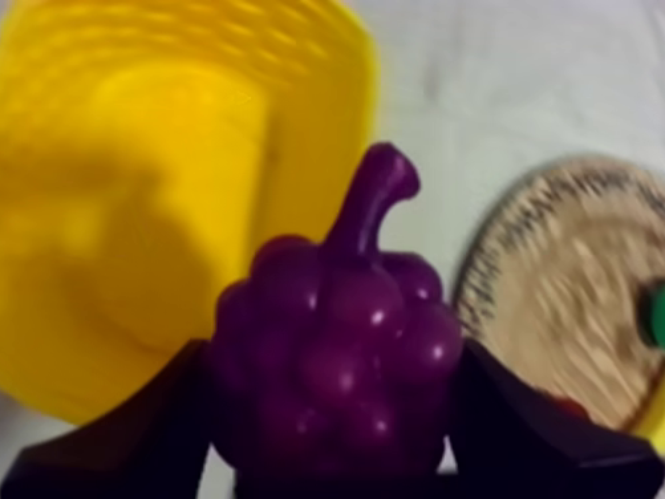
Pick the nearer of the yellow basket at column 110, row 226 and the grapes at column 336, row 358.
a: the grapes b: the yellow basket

a

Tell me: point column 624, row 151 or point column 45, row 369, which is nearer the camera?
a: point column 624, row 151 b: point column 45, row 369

b

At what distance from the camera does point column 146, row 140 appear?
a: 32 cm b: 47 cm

a

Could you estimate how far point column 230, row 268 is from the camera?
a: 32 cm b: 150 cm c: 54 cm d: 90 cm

a

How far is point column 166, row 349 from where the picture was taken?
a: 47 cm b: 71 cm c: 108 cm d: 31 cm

d

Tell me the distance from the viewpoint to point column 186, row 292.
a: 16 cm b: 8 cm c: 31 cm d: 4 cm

c

